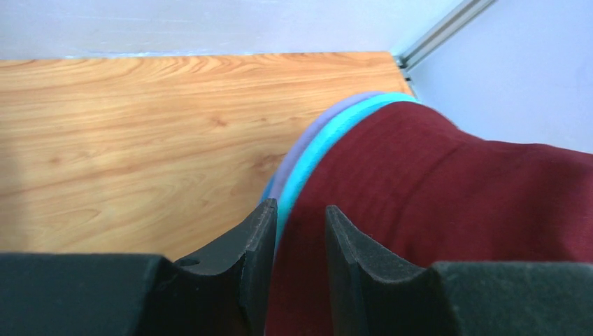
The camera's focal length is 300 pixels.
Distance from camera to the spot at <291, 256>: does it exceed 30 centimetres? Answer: No.
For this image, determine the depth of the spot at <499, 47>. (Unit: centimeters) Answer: 52.3
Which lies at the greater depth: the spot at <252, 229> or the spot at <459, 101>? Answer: spot at <459, 101>
